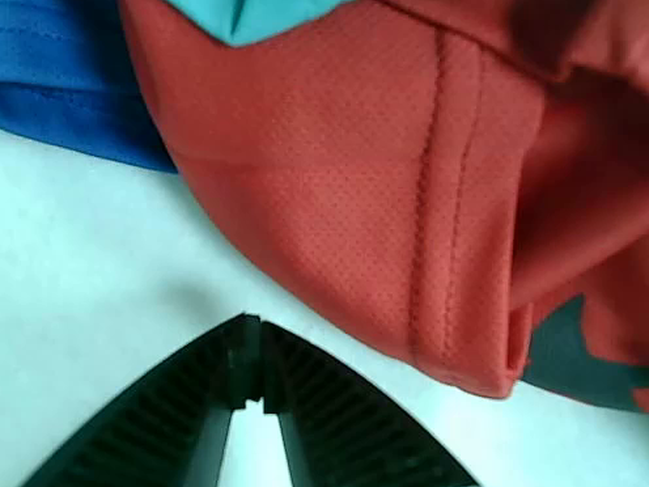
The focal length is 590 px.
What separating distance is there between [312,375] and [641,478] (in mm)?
104

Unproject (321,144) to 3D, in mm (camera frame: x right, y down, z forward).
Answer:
(-1, -22, 133)

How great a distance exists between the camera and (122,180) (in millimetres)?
151

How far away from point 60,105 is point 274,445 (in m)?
0.103

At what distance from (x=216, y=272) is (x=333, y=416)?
6.4cm

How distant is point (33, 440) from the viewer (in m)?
0.144

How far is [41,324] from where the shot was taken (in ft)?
0.487

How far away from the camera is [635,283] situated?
153 millimetres

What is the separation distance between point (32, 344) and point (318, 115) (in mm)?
93

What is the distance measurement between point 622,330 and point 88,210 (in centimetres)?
14.0

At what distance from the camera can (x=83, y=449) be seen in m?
0.084

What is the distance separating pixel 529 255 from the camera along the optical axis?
0.493ft

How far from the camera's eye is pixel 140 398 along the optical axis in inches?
3.86

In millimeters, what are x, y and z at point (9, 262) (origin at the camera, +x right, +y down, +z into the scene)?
(-80, 5, 146)

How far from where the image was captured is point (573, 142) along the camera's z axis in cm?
15.2

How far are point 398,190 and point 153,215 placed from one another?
6.3 cm

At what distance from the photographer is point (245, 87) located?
132 mm

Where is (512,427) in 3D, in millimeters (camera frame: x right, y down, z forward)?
(49, 49, 159)
